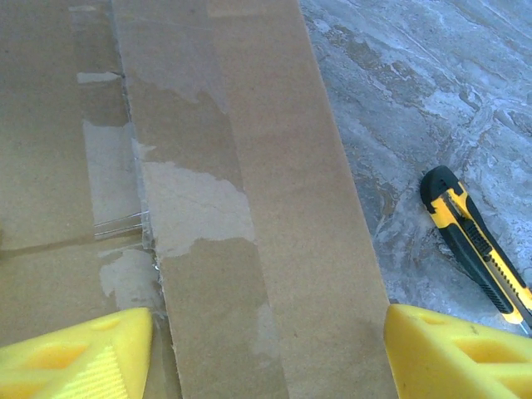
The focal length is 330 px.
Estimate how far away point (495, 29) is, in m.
0.350
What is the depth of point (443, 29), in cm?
34.1
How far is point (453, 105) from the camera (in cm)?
32.0
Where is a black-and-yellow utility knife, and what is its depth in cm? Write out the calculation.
Pixel: (475, 243)
Edges: (459, 264), (495, 241)
Span in the image = √((495 - 459)² + (264 - 241)²) = 43 px
Real span ≈ 3.6 cm
Distance from the camera = focal length × real span / span in the image = 330 × 3.6 / 43 = 27.6 cm
